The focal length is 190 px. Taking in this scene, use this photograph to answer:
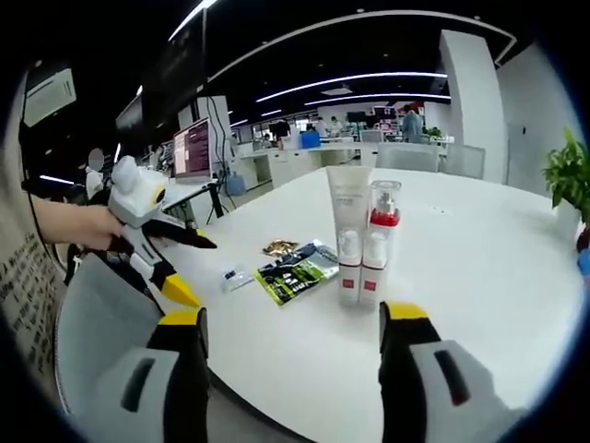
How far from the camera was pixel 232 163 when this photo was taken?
11.971 feet

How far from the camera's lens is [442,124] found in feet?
12.166

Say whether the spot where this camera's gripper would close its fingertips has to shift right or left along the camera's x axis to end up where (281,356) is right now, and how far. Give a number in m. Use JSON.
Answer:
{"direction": "left", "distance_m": 0.026}

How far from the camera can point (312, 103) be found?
4906mm

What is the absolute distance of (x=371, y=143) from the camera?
9.010ft

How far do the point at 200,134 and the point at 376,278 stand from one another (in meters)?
0.720

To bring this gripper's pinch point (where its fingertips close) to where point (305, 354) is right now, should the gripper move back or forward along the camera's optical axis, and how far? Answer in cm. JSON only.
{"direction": "forward", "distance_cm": 7.0}

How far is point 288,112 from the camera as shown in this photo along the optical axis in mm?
5035

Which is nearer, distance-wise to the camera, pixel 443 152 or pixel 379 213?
pixel 379 213

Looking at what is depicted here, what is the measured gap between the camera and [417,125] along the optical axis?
9.336ft

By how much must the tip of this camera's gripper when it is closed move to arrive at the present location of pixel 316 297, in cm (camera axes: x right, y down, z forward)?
(2.6, 6.4, 15.9)

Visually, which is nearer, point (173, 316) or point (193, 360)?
point (193, 360)

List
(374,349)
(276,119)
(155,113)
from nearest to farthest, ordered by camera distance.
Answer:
1. (374,349)
2. (155,113)
3. (276,119)

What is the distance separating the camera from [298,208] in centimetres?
64.8

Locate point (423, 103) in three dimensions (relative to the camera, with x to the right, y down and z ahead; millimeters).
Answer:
(3726, -3357, 3839)

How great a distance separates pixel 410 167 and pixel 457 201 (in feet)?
2.048

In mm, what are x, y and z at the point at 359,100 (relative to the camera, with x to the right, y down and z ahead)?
(1897, -3488, 4568)

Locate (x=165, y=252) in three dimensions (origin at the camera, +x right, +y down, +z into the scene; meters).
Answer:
(-0.392, 0.095, 0.498)

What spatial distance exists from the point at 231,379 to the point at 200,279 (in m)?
0.243

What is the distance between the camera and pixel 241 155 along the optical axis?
11.856ft

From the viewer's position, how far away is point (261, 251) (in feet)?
1.424

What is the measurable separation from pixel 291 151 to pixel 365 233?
2.815 metres

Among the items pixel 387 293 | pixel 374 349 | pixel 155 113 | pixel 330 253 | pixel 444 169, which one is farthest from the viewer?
pixel 444 169

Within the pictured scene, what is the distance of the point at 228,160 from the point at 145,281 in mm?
3715

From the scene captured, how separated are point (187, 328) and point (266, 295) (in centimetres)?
24.2

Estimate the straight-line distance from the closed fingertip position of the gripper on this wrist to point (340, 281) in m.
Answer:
0.126

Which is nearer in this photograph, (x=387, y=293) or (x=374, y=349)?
(x=374, y=349)
